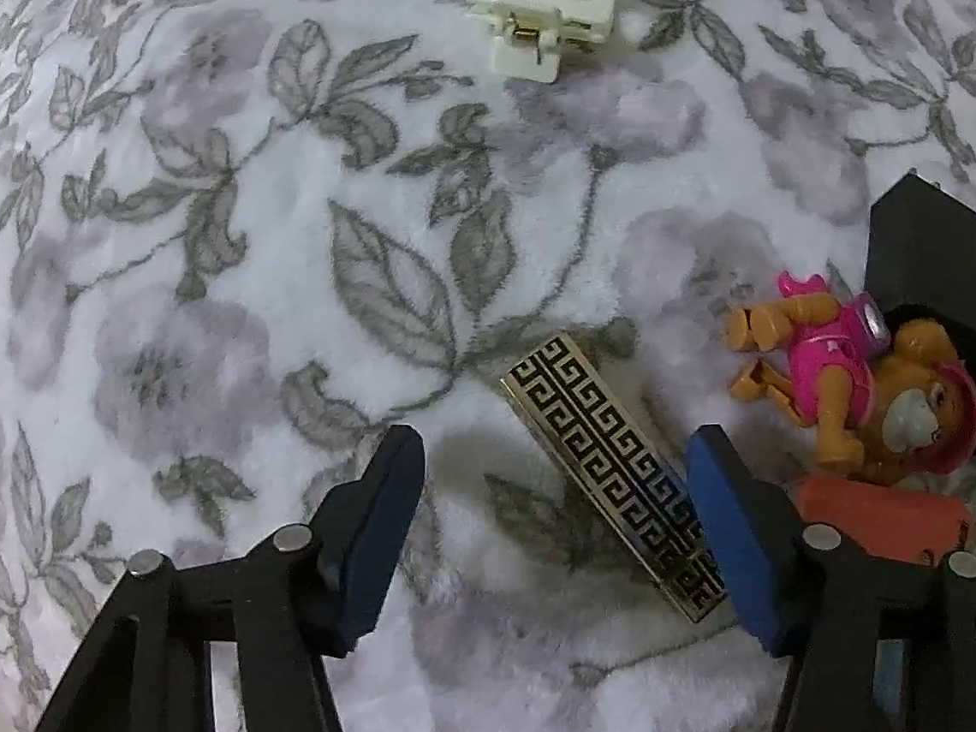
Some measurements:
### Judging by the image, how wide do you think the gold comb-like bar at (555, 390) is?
approx. 1.9cm

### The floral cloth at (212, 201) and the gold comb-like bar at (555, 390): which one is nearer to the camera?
the gold comb-like bar

